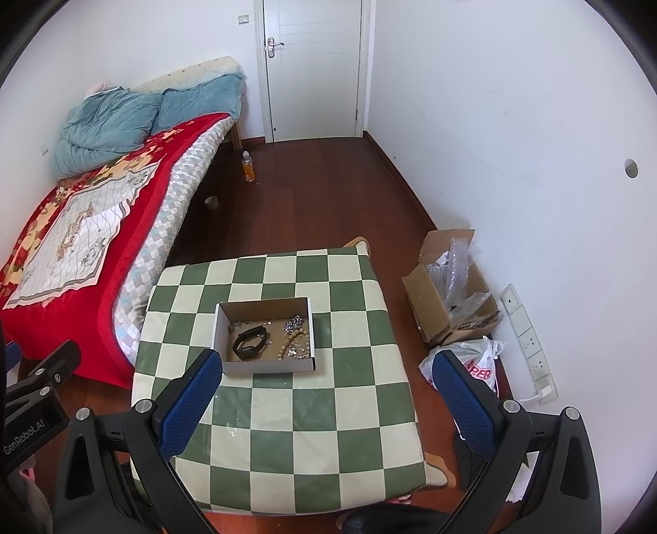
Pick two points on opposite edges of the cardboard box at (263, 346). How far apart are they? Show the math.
Physical span ≈ 13.4 cm
Endpoints: (260, 300), (265, 373)
Span in the image = √((265 - 260)² + (373 - 300)²) = 73 px
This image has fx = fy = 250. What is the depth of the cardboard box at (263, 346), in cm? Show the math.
Depth = focal length · physical span / span in the image = 250 · 13.4 / 73 = 45.9 cm
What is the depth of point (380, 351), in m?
0.469
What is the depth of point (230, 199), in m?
1.528
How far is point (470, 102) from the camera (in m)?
0.712
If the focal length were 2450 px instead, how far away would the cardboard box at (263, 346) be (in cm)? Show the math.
Depth = focal length · physical span / span in the image = 2450 · 13.4 / 73 = 449.7 cm
